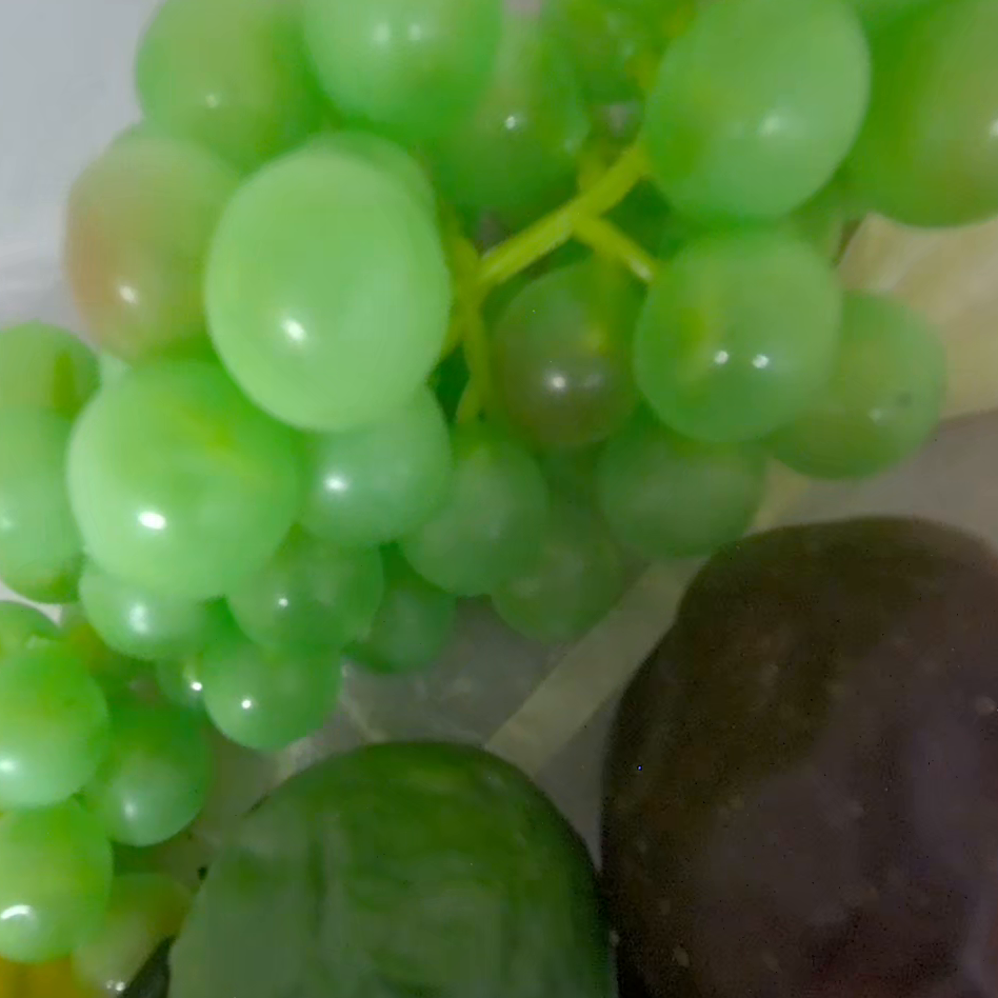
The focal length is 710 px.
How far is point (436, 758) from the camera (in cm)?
8.6
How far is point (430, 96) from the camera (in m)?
0.065
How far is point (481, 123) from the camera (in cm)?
7.4
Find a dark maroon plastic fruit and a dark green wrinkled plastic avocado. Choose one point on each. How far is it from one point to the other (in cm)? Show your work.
Dark maroon plastic fruit: at (939, 812), depth ≈ 5.2 cm
Dark green wrinkled plastic avocado: at (392, 865), depth ≈ 7.4 cm
Difference in the image plane ≈ 4.2 cm
Depth difference = 7.4 − 5.2 = 2.2 cm
Straight-line distance = √(difference in the image plane² + depth difference²) = √(4.2² + 2.2²) = 4.7 cm
